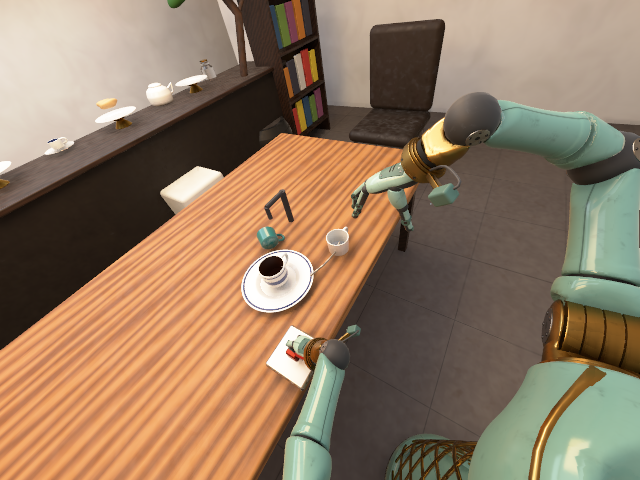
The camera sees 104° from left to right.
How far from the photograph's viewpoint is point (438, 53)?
1.800 meters

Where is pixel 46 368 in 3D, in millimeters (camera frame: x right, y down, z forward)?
(-912, 428, 834)

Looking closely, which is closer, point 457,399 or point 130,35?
point 457,399

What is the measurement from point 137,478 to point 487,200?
2.519 m

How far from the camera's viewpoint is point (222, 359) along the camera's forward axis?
764mm

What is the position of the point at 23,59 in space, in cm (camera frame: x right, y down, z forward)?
(-274.6, -167.2, 231.6)

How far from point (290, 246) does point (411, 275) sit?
3.385 feet

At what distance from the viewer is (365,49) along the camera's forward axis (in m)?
3.223

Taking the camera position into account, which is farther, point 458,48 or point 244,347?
point 458,48

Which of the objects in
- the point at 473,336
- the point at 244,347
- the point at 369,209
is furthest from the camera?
the point at 473,336

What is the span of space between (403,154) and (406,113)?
2162 millimetres

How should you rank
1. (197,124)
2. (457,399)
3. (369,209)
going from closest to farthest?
(369,209) → (457,399) → (197,124)

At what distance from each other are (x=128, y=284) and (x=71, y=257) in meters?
0.945

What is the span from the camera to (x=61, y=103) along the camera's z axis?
2598 millimetres

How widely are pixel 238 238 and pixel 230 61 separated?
13.759 feet

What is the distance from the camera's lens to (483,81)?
2.833 metres

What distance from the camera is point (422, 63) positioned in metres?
1.873

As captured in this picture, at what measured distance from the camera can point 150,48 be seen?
10.130 feet

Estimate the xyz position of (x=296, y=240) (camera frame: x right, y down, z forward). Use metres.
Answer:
(-0.099, 0.002, 1.056)

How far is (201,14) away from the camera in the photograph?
11.326 feet

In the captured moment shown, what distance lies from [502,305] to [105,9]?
4.564 metres

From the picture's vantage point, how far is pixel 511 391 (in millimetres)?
1205
